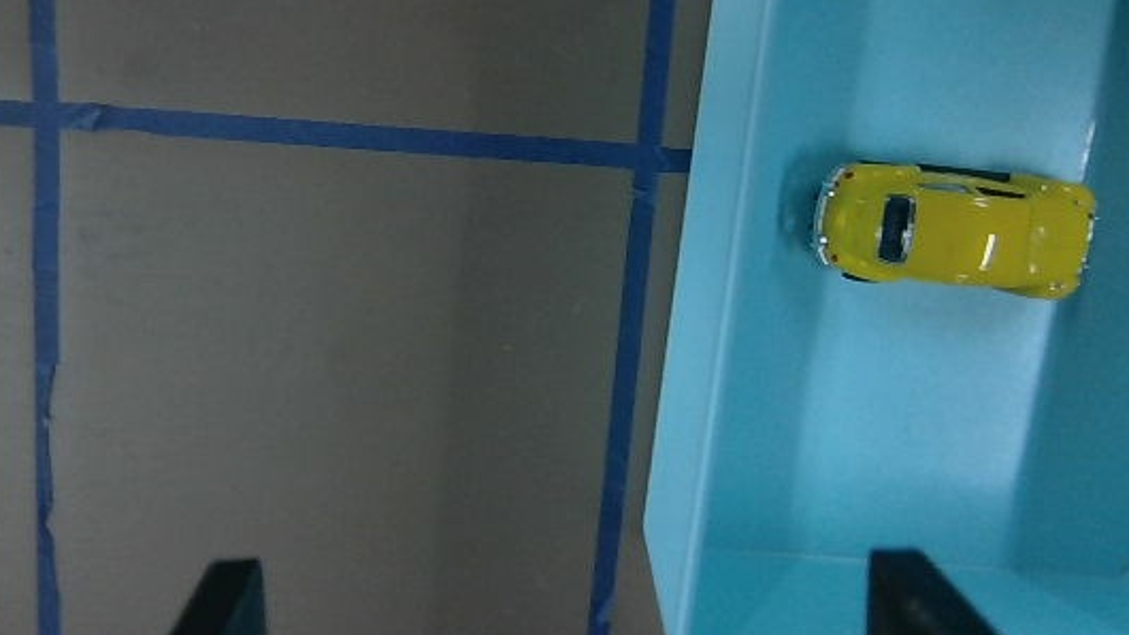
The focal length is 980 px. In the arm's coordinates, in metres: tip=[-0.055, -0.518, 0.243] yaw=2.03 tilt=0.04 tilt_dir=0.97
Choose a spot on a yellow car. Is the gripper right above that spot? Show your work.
Yellow car: at (957, 226)
Where the gripper would land: (505, 282)
Error right in the image ≈ 0.167 m
Error up in the image ≈ 0.027 m
Image right, in the arm's axes = (cos(yaw), sin(yaw)) = (cos(2.03), sin(2.03)) = (-0.443, 0.896)
Image up, in the arm's axes = (-sin(yaw), cos(yaw)) = (-0.896, -0.443)
Move = error right · image right + error up · image up = 0.167 · (-0.443, 0.896) + 0.027 · (-0.896, -0.443) = (-0.098, 0.138) m
New position = tip + move = (-0.055, -0.518) + (-0.098, 0.138) = (-0.153, -0.380) m
Distance to move = √((-0.098)² + 0.138²) = 0.169 m
Lined up (within 0.02 m)? 0.169 ≥ 0.02, so no
